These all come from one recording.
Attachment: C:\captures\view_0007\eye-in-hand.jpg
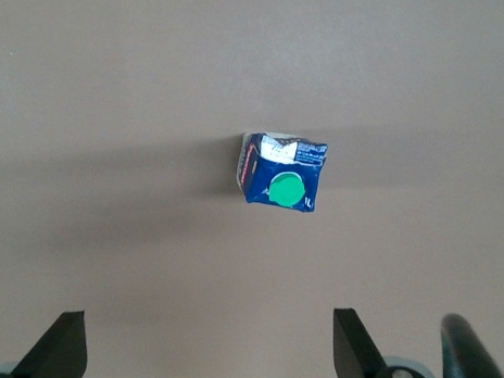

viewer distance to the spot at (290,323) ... 66 cm.
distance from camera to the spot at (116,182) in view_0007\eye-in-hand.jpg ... 59 cm.
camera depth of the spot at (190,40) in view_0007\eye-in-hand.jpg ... 56 cm.
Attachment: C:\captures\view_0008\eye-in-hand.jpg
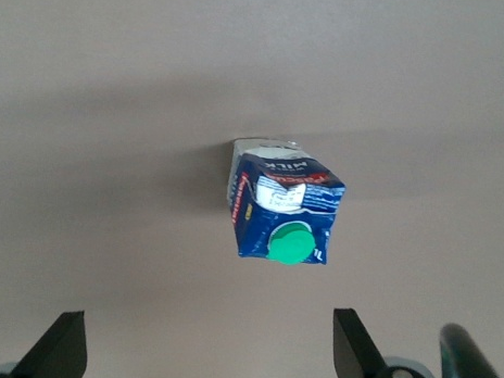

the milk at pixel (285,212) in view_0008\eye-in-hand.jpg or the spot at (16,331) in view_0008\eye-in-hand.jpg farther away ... The spot at (16,331) in view_0008\eye-in-hand.jpg.
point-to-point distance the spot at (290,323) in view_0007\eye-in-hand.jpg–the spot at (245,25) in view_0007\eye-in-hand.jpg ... 44 cm.
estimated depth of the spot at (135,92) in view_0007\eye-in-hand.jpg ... 57 cm.
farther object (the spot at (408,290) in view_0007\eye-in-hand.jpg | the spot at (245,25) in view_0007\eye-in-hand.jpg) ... The spot at (408,290) in view_0007\eye-in-hand.jpg.
